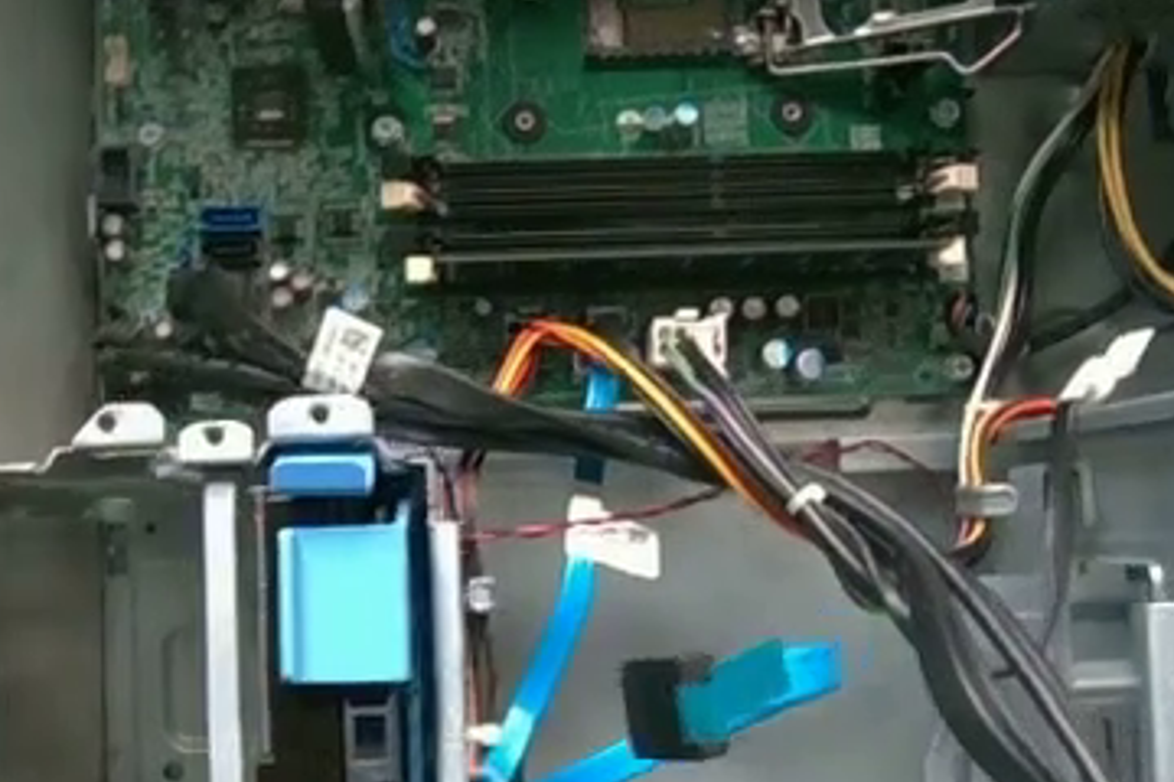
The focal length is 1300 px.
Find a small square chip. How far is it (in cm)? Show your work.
Pixel: (269, 96)
Edge pixels: (269, 66), (269, 148)
Size in pixels = 148 - 66 = 82 px
Physical size ≈ 2.3 cm
Depth = focal length × physical size / size in pixels = 1300 × 2.3 / 82 = 36.5 cm
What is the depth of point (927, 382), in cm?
36.0
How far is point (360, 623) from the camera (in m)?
0.218
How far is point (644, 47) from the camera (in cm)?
36.2
